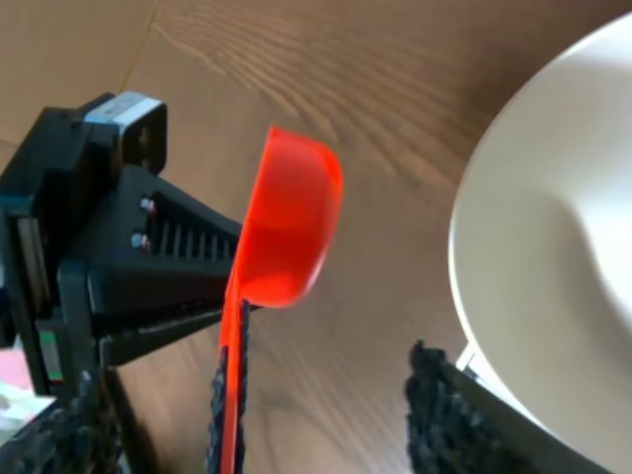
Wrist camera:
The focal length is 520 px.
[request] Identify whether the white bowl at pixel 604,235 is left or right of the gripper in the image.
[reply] Right
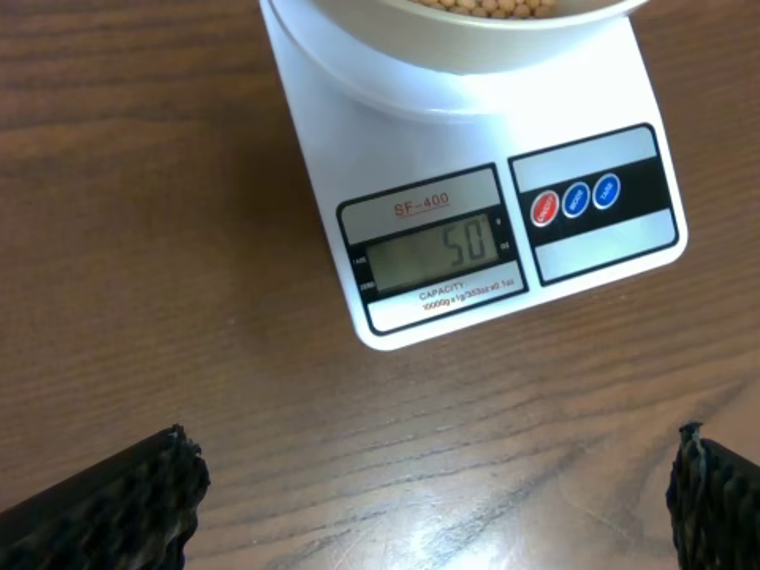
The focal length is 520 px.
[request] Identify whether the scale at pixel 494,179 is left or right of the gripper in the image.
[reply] Right
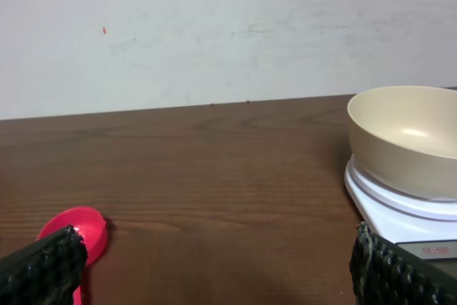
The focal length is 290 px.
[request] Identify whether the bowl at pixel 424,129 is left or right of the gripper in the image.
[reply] Right
